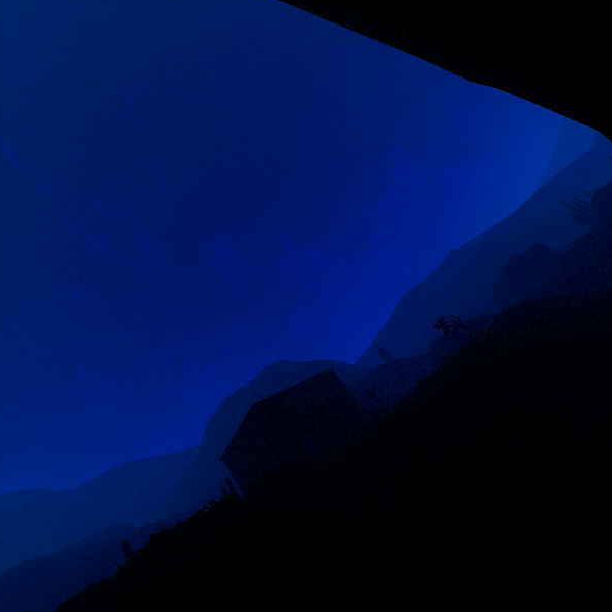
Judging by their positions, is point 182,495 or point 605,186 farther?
point 182,495

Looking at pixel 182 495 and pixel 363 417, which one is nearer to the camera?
pixel 363 417

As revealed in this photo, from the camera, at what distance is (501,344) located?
18.2 metres

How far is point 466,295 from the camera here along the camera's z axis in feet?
241

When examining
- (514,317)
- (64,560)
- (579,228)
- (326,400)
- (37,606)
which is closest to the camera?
(514,317)

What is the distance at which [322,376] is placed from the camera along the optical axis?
1261 inches

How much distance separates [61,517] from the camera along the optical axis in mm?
81704

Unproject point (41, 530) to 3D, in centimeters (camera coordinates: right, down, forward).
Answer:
(-5984, 5083, 7614)

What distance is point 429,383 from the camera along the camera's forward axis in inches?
838

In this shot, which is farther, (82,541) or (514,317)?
(82,541)

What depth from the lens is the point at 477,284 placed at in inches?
2822

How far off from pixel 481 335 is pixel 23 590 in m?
59.3

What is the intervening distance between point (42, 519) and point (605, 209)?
418ft

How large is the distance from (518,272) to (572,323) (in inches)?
1434

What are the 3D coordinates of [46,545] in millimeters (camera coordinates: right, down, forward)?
(-54854, 50528, 71209)

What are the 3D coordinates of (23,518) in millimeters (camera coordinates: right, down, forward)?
(-67373, 50792, 80483)

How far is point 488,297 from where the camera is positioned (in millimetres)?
68119

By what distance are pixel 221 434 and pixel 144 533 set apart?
2377 centimetres

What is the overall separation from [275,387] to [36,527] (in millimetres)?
65659

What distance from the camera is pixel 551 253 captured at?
4648 cm

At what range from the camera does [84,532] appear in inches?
3005

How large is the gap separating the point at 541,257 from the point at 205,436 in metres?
75.2

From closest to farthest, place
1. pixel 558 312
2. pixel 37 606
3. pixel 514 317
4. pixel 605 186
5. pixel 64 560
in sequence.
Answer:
pixel 558 312 < pixel 514 317 < pixel 37 606 < pixel 605 186 < pixel 64 560
